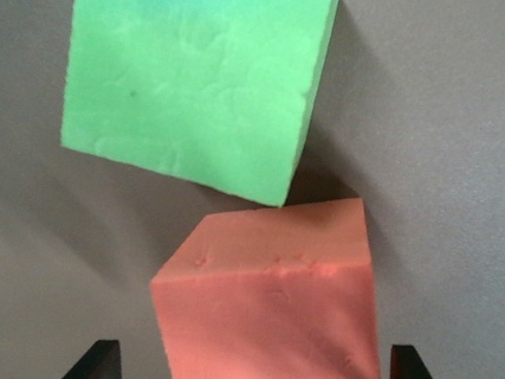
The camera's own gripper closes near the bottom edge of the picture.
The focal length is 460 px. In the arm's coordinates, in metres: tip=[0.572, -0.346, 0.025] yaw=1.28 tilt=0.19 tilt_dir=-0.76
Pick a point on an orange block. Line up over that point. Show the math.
Orange block: pixel (264, 295)
Spot straight below the gripper: (256, 368)
Gap right in the picture: about 0.008 m
Gap up in the picture: about 0.044 m
Picture right, in the arm's axes = (cos(yaw), sin(yaw)) = (cos(1.28), sin(1.28)) = (0.287, 0.958)
Picture up, in the arm's axes = (-sin(yaw), cos(yaw)) = (-0.958, 0.287)
Move = gap right * picture right + gap up * picture up = 0.008 * (0.287, 0.958) + 0.044 * (-0.958, 0.287) = (-0.040, 0.020) m
Target = tip + move = (0.572, -0.346) + (-0.040, 0.020) = (0.532, -0.326) m
Distance to move = sqrt((-0.040)^2 + 0.020^2) = 0.045 m
Lined up already (within 0.02 m)? 0.045 >= 0.02, so no
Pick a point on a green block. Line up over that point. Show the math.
Green block: pixel (201, 26)
Spot straight below the gripper: (256, 368)
Gap right in the picture: about -0.004 m
Gap up in the picture: about 0.112 m
Picture right, in the arm's axes = (cos(yaw), sin(yaw)) = (cos(1.28), sin(1.28)) = (0.287, 0.958)
Picture up, in the arm's axes = (-sin(yaw), cos(yaw)) = (-0.958, 0.287)
Move = gap right * picture right + gap up * picture up = -0.004 * (0.287, 0.958) + 0.112 * (-0.958, 0.287) = (-0.108, 0.028) m
Target = tip + move = (0.572, -0.346) + (-0.108, 0.028) = (0.464, -0.318) m
Distance to move = sqrt((-0.108)^2 + 0.028^2) = 0.112 m
Lined up already (within 0.02 m)? 0.112 >= 0.02, so no
